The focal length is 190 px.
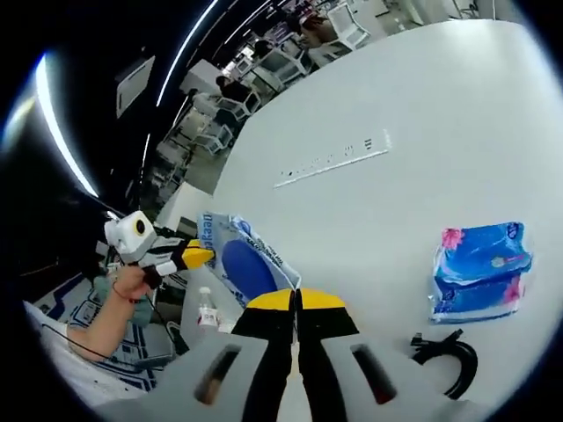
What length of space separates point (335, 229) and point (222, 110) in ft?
11.184

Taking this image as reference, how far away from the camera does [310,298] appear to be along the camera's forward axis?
3.51 inches

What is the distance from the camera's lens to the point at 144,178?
4.150m

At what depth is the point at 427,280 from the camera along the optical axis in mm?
165

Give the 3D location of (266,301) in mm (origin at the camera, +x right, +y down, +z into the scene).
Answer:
(-13, 51, 86)

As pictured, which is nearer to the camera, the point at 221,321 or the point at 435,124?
the point at 435,124

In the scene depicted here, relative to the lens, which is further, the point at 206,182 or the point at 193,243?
the point at 206,182

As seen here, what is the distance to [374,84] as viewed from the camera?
377mm

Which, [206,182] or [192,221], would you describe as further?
[206,182]

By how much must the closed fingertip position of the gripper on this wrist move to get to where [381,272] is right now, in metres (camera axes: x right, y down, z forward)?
(0.107, 0.035, 0.085)

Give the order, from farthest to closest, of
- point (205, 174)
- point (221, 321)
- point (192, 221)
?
1. point (205, 174)
2. point (192, 221)
3. point (221, 321)

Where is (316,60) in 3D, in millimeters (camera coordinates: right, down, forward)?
(312, -1824, 1814)

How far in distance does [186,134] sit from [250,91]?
302.6cm

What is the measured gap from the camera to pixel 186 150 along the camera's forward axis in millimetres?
4711

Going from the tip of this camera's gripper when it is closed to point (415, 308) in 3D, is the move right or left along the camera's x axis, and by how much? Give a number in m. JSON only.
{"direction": "right", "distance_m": 0.137}

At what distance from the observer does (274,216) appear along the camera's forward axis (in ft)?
1.389

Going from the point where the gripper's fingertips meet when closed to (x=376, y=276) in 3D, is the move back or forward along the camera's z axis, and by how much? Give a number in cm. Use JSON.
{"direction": "forward", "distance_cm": 8.7}

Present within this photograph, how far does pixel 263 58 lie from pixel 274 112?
192.4cm

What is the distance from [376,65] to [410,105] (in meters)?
0.261

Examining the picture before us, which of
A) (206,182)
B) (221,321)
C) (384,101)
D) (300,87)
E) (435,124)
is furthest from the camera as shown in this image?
(206,182)

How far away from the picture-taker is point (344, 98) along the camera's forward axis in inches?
17.27

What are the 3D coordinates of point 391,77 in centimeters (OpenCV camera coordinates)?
(25.7, -32.4, 34.1)

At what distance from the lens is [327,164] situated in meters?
0.373

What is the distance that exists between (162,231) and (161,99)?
5.458m

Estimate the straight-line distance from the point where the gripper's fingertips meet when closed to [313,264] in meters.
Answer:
0.174

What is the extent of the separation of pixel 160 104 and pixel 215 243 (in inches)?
233.85

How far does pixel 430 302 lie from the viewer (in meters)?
0.148
